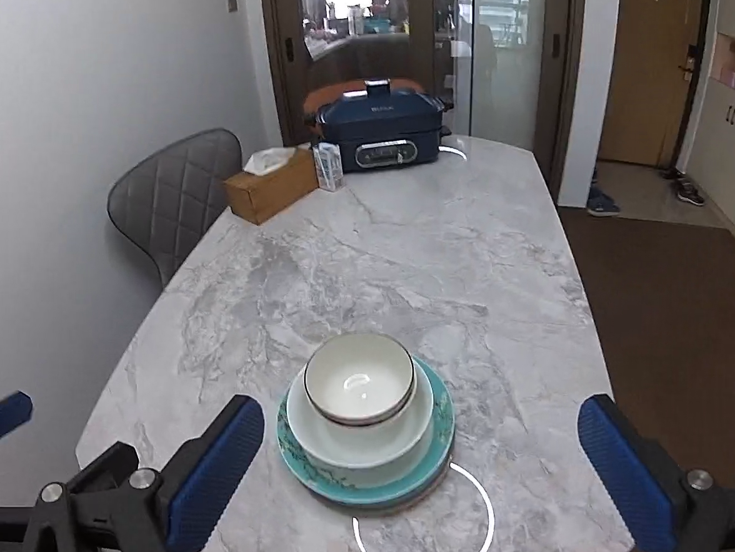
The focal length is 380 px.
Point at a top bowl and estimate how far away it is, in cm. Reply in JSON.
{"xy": [360, 377], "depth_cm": 38.9}
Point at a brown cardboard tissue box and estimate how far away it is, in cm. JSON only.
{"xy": [256, 199], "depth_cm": 75.6}
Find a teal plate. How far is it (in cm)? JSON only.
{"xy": [329, 484], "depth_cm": 36.0}
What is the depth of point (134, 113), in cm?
87.6
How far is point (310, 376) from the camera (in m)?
0.379
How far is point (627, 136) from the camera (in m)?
2.697
